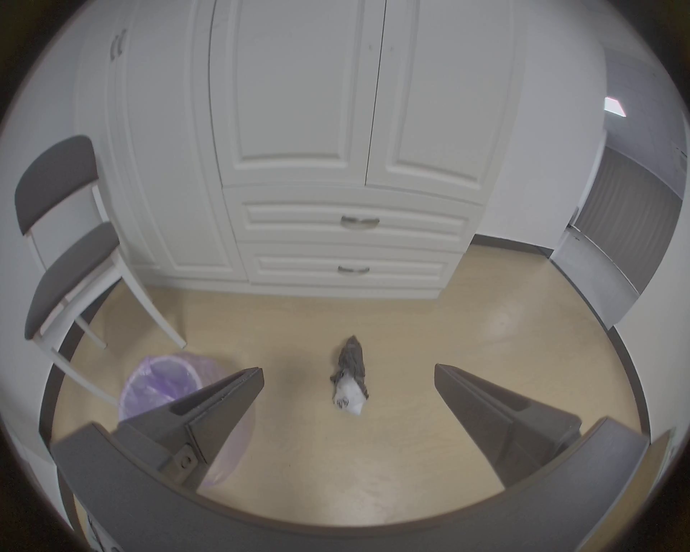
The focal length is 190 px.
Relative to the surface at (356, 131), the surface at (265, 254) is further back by 22.8 centimeters.
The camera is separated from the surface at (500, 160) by 38.5 centimeters.
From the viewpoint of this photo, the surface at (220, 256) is 59.5 centimeters away.
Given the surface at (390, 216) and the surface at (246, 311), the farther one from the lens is the surface at (246, 311).
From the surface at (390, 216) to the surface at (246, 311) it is 62.3 centimeters.
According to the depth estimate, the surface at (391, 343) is 62.4 centimeters from the camera.
